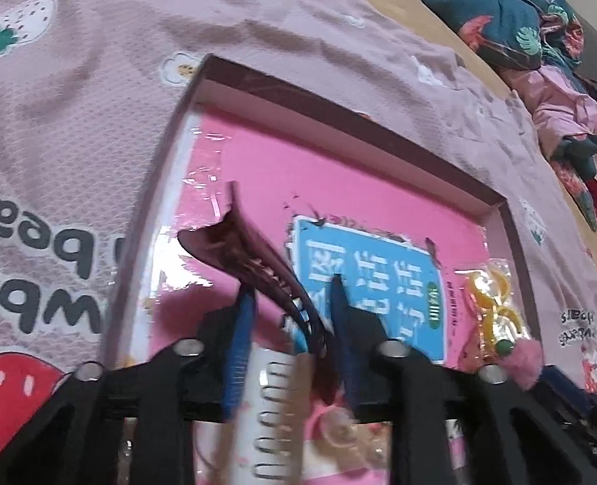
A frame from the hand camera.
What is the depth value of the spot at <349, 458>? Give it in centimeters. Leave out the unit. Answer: 14.6
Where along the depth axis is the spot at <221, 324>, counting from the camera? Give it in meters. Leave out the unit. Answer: 0.094
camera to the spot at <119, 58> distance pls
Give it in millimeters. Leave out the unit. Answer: 167
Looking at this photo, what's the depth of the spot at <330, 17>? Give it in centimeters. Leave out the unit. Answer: 32.7
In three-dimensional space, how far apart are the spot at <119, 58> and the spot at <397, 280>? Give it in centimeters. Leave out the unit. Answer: 23.4
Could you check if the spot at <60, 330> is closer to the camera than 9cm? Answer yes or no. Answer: no
